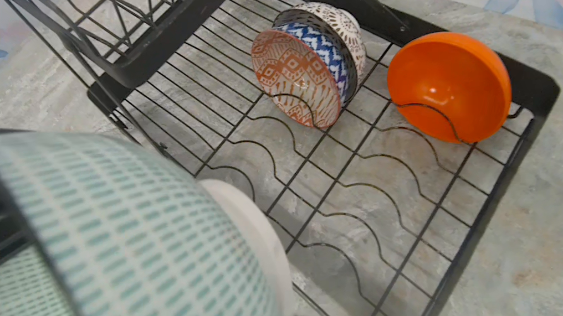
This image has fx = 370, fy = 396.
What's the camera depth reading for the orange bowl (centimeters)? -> 35.2
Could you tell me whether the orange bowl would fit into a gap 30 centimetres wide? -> Yes.
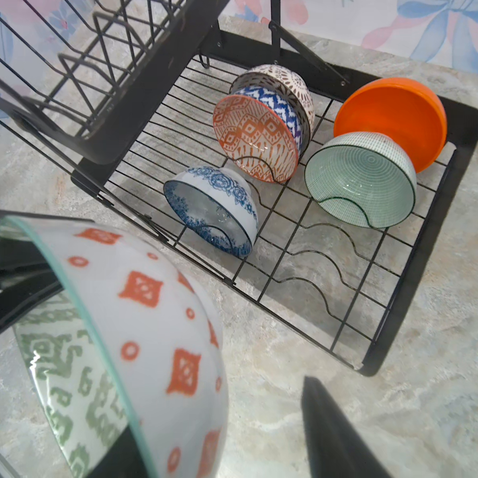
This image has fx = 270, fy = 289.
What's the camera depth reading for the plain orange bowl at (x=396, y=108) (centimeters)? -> 27.6
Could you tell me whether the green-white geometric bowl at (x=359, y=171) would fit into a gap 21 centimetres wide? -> Yes.
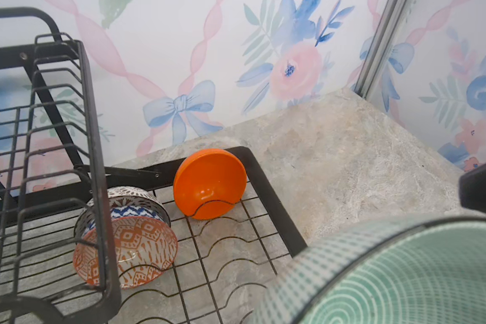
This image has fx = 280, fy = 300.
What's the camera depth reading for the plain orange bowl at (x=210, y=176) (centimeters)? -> 42.2
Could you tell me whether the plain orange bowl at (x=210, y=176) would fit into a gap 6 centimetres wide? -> No.
